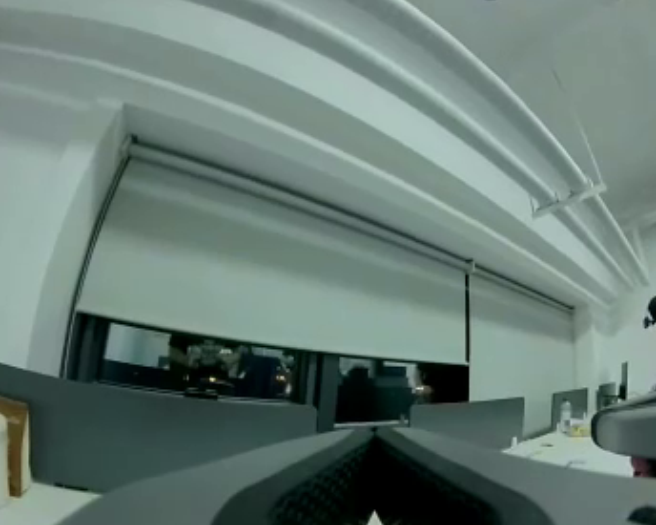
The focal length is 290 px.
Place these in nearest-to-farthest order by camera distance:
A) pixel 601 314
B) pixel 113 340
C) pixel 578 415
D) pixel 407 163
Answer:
pixel 113 340 < pixel 407 163 < pixel 578 415 < pixel 601 314

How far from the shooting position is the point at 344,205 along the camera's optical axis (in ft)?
4.080

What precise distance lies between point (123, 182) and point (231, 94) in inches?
19.30

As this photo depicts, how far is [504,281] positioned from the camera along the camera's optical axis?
1.722 m

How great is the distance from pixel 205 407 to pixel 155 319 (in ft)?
1.331

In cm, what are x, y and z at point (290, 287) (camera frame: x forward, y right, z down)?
(110.5, -14.4, 9.4)

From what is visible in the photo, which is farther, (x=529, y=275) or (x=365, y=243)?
(x=529, y=275)

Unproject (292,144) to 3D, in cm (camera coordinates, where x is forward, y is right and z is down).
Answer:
(103.3, -13.4, -43.1)

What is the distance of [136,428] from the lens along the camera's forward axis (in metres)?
0.529

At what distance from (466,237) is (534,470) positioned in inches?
58.00

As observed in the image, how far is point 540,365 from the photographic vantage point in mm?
1767

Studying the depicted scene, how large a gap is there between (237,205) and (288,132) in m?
0.335

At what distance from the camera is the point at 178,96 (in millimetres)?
891

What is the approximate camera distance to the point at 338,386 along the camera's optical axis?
1.090 metres

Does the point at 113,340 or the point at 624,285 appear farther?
the point at 624,285

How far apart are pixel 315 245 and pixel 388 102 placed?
28.07 inches

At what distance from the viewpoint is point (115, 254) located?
866 mm

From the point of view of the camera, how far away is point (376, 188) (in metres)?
1.151

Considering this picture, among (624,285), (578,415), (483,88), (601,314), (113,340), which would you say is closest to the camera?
(483,88)

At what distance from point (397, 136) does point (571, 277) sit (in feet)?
6.933

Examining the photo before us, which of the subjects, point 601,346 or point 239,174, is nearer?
point 239,174

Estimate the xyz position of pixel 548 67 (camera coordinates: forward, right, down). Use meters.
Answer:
(1.590, 1.575, -1.527)

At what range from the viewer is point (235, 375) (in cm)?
102.5
